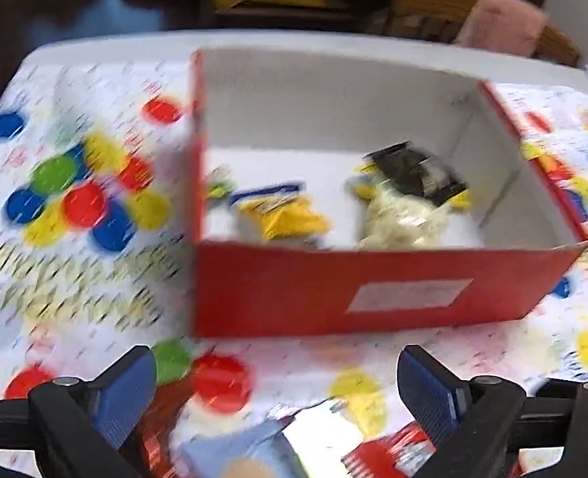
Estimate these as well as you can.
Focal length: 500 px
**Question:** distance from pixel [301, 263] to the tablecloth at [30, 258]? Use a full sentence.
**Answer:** The real-world distance between pixel [301, 263] and the tablecloth at [30, 258] is approximately 22.1 cm.

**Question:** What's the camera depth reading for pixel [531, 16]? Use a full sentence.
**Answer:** From the lens, pixel [531, 16] is about 88.5 cm away.

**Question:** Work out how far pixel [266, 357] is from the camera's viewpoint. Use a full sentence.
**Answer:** Measured from the camera, pixel [266, 357] is 33.7 cm away.

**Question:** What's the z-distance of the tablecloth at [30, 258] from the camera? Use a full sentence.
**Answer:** The tablecloth at [30, 258] is at a depth of 34.8 cm.

